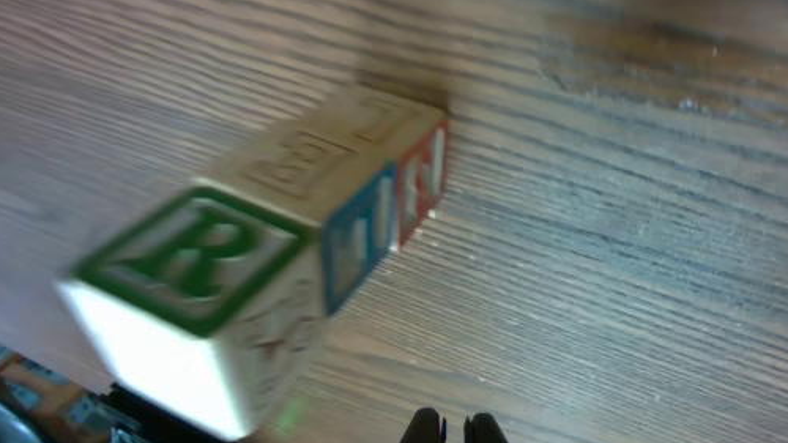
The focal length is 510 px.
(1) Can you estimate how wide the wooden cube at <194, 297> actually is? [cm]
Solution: Around 4.1 centimetres.
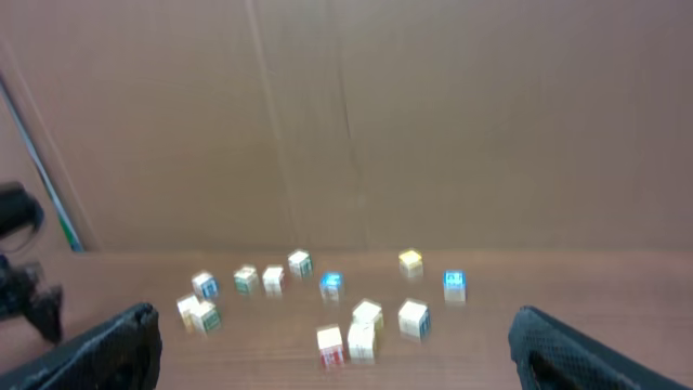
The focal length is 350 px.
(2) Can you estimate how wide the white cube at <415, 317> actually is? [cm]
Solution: Around 4.0 centimetres.
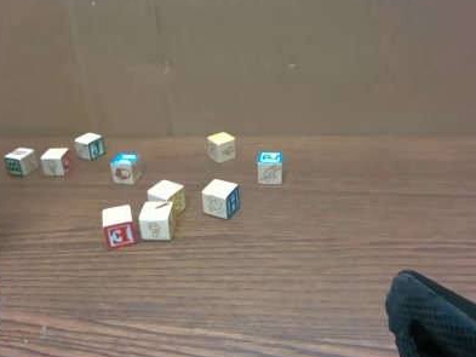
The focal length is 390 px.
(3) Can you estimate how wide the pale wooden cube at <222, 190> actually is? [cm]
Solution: Around 4.1 centimetres.
